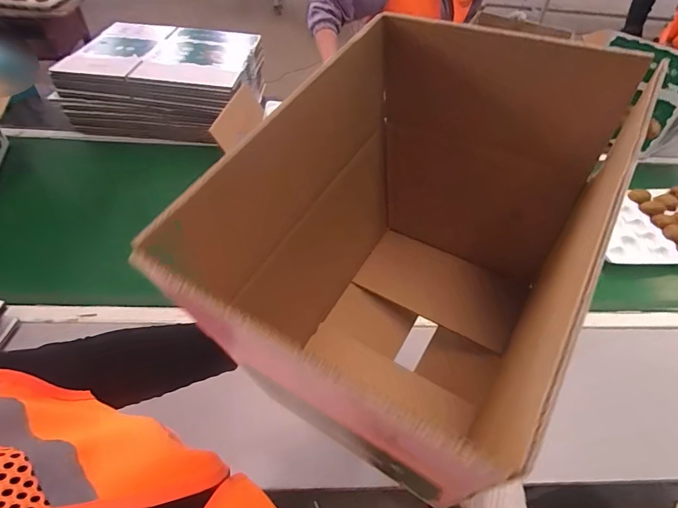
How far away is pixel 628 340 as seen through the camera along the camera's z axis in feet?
2.937

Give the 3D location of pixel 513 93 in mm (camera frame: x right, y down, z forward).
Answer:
(159, -147, 358)

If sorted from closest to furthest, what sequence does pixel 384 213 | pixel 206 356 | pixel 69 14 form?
pixel 206 356, pixel 384 213, pixel 69 14

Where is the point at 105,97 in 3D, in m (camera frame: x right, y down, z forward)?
(-0.707, -0.475, 1.189)

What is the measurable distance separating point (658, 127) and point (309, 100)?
1.550 m

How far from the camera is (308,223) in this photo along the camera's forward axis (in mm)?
412

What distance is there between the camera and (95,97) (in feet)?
3.910

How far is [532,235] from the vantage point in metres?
0.459

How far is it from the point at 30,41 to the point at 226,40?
1494 millimetres

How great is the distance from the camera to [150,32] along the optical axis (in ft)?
4.623

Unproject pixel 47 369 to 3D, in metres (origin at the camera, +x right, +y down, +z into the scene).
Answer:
(-0.313, 0.124, 0.422)

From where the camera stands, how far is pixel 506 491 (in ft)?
1.159

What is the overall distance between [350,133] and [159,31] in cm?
138.6

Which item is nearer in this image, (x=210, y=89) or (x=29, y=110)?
(x=210, y=89)

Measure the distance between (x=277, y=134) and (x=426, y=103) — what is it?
183 millimetres

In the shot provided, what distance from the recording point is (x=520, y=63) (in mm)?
336

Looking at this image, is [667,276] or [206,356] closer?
[206,356]

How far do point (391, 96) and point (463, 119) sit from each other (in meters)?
0.083

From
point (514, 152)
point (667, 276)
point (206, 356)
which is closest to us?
point (514, 152)

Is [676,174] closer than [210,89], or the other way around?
[210,89]

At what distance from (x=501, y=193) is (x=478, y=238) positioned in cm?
9.6

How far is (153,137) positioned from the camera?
1.253 meters

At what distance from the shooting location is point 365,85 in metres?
0.392
